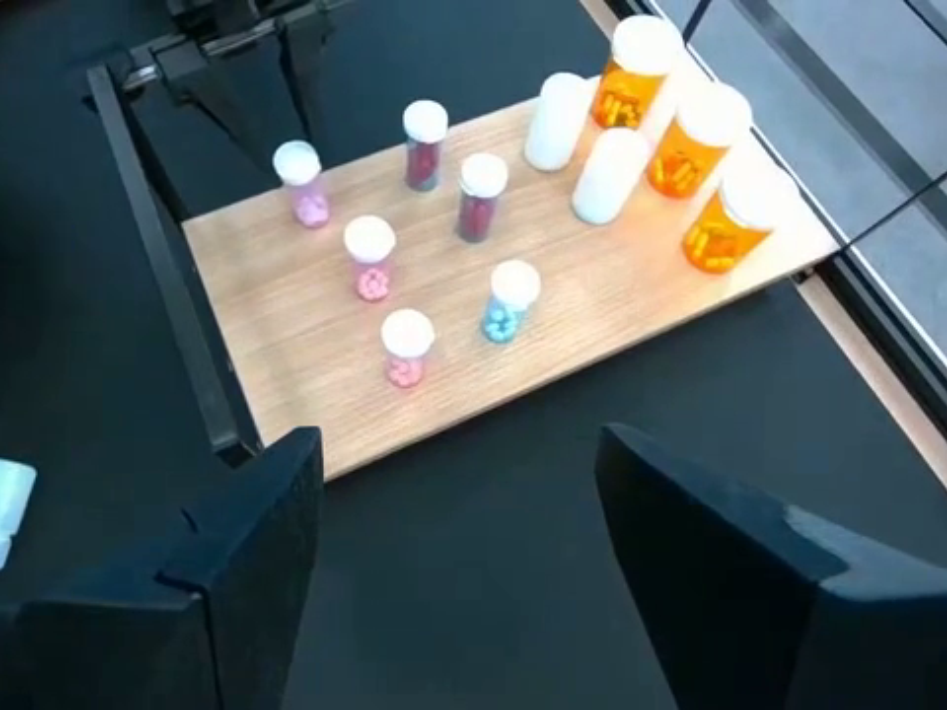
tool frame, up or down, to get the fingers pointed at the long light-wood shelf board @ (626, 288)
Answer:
down
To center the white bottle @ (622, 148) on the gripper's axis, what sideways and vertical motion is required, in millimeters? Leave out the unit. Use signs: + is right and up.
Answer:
[+113, +36]
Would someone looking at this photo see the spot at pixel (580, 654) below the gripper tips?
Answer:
yes
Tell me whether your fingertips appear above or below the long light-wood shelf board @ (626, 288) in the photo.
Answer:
below
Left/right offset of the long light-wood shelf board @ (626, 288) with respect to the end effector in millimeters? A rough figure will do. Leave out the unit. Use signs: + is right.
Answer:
+128
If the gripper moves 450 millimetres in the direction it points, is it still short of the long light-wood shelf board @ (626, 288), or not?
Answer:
no
